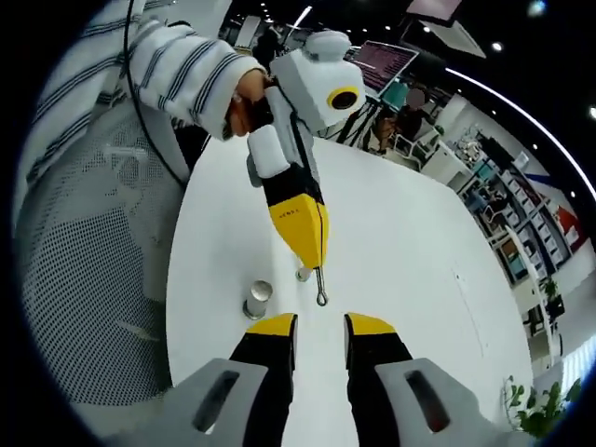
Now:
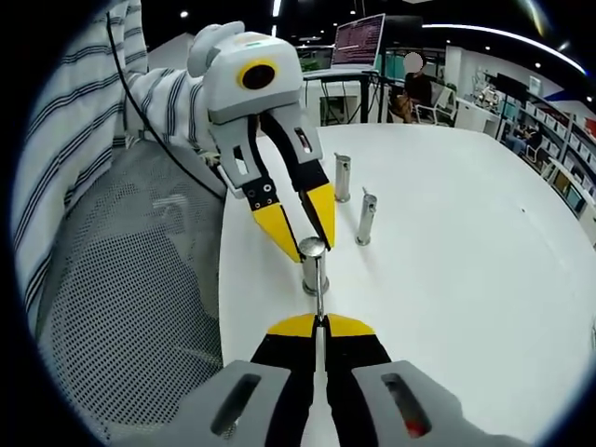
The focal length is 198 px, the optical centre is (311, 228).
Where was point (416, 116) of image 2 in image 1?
[393, 144]
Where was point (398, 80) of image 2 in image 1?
[393, 107]
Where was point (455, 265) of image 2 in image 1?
[376, 312]
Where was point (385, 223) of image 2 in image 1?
[326, 257]
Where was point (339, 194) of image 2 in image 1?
hidden
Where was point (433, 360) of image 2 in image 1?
[338, 384]
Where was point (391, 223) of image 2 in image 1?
[332, 260]
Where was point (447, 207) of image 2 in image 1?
[386, 256]
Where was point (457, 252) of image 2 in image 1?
[381, 301]
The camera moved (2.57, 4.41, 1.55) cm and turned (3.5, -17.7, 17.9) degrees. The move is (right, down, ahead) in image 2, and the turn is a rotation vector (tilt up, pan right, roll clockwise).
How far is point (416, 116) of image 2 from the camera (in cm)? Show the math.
In image 1: (393, 144)
Lens distortion: too large to triangulate
Estimated depth ~ 181.5 cm
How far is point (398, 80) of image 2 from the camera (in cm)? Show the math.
In image 1: (393, 107)
Lens distortion: too large to triangulate
Estimated depth ~ 128.8 cm
